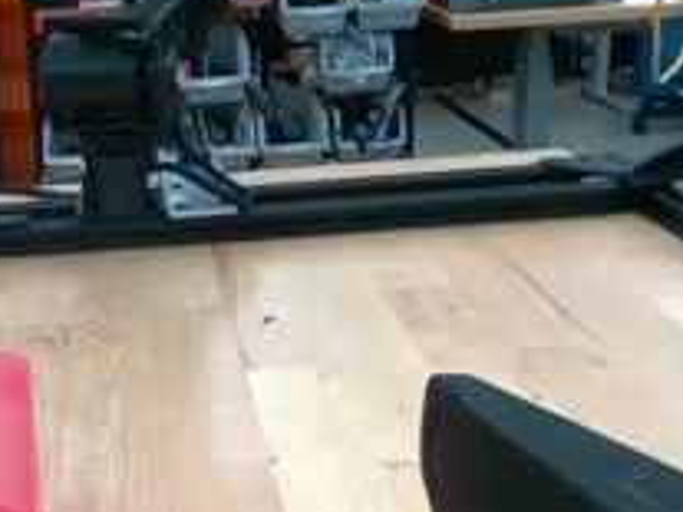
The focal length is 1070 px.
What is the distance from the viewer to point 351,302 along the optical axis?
656 mm

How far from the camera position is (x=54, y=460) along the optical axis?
46.6 centimetres

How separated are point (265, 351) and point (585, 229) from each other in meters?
0.295

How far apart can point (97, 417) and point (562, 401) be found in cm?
22.0

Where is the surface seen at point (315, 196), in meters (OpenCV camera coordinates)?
(-0.024, -0.046, 0.846)

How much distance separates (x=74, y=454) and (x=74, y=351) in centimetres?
11.5

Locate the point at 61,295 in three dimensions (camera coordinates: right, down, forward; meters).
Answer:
(-0.177, 0.026, 0.662)

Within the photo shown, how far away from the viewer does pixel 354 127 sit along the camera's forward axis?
9.725 feet

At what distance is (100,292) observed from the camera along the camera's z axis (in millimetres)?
667

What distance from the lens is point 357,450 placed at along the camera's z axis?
489mm

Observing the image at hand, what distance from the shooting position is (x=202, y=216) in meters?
0.768

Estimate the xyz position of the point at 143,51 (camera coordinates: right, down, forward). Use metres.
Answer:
(-0.129, -0.133, 0.686)

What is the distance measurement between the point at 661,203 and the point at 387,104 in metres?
2.164

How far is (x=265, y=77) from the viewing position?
2.912 meters

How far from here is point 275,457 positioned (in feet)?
1.573

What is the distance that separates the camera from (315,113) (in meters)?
2.947
